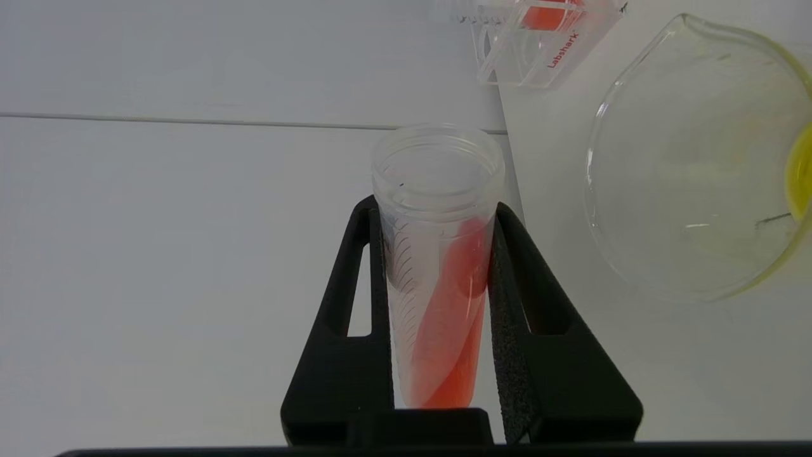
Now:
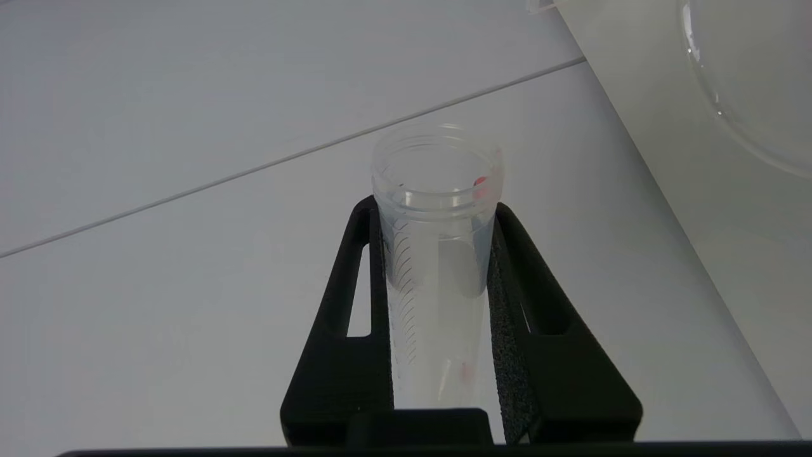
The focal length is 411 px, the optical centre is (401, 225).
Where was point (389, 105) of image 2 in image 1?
[331, 109]
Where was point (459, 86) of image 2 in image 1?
[399, 116]
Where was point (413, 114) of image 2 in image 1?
[350, 125]
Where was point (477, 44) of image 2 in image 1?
[425, 85]
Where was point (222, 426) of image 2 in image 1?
[46, 380]
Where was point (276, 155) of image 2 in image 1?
[202, 115]
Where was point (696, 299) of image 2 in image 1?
hidden
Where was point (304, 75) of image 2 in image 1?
[256, 48]
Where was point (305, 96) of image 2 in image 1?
[251, 68]
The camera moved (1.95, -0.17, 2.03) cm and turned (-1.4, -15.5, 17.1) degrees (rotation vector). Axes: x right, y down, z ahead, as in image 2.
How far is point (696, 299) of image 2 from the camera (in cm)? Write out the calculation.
In image 1: hidden, so can't triangulate
Estimated depth ≈ 31.3 cm
